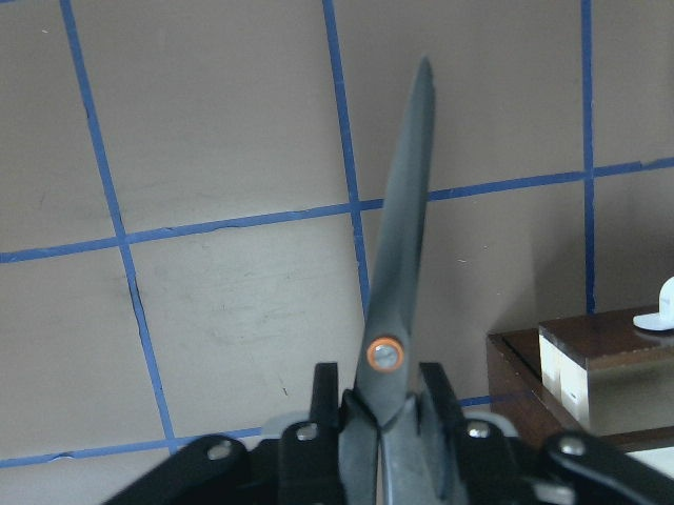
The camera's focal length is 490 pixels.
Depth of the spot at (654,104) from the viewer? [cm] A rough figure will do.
The spot at (654,104) sits about 48 centimetres away.
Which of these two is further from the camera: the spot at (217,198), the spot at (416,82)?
The spot at (217,198) is further away.
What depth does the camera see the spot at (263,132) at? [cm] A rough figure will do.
That's 48 centimetres.
